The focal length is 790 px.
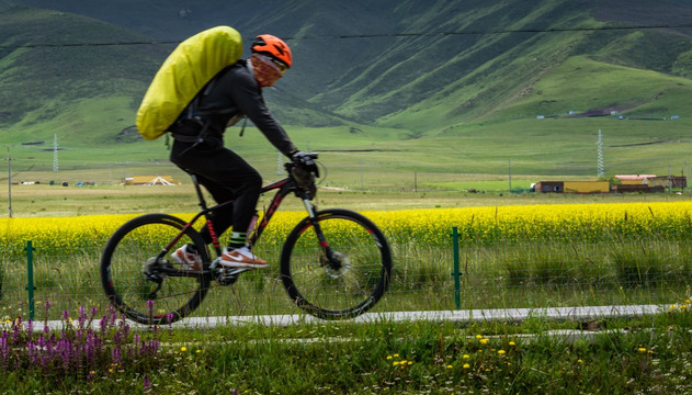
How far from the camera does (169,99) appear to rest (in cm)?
578

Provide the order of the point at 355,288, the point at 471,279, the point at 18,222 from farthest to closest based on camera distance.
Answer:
the point at 18,222 → the point at 471,279 → the point at 355,288

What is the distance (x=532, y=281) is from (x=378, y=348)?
4.53m

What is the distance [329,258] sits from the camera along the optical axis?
6035 mm

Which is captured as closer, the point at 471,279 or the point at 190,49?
the point at 190,49

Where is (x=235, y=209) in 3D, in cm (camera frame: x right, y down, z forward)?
(-83, 9, 589)

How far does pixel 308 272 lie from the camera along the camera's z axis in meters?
6.20

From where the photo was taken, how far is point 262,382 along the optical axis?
5297 millimetres

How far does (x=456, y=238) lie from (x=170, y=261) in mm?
2910

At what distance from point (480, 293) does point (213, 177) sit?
12.1ft

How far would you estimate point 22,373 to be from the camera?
5605 millimetres

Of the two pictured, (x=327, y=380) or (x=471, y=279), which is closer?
(x=327, y=380)

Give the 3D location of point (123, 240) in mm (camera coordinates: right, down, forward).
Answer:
(-1769, 344, 6266)

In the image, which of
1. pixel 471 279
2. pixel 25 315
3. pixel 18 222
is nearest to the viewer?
pixel 25 315

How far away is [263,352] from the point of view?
5.66m

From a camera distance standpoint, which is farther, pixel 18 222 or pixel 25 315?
pixel 18 222

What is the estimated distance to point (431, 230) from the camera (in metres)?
14.5

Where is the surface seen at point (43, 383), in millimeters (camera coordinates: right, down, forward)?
(-2106, 1293, 5484)

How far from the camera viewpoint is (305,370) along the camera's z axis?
5.48 meters

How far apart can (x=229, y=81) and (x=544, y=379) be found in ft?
9.97

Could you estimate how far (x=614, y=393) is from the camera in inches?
204

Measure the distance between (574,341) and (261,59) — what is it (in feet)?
10.2

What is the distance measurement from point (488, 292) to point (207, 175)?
3.85 m
